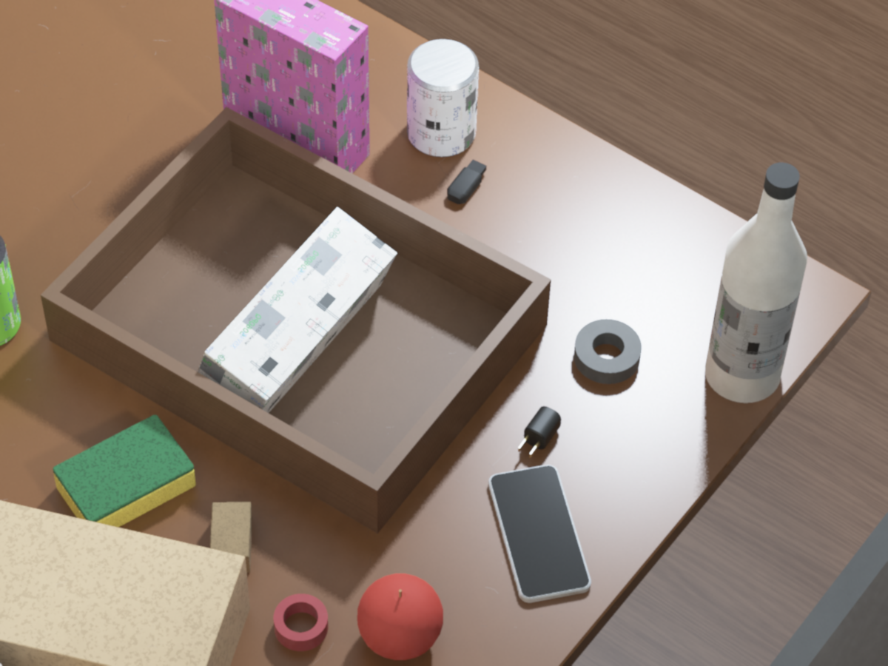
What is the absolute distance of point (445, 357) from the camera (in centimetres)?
234.7

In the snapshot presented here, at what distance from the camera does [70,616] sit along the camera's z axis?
81.14 inches

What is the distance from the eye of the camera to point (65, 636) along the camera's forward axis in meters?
2.049

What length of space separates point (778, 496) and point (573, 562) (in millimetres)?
1118

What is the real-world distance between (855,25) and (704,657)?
47.38 inches

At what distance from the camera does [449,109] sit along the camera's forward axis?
2.445 m

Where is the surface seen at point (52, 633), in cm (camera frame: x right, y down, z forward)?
(-34.1, 26.2, 205.0)

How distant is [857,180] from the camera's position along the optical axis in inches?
142.23

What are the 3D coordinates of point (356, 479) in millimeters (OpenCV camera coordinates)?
(-81, 135, 2174)

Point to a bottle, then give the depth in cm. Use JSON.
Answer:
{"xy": [758, 295], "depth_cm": 218.7}

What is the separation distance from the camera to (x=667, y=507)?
225.0cm

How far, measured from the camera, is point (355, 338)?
2359 millimetres

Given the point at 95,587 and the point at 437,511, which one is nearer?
the point at 95,587

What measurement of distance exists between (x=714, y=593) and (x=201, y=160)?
1.100 m

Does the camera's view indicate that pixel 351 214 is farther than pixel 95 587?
Yes

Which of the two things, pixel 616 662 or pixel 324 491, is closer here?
pixel 324 491

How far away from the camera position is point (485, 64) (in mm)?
3743

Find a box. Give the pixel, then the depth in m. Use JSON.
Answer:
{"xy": [232, 529], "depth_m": 2.193}

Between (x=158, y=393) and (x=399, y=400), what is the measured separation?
23.6 centimetres
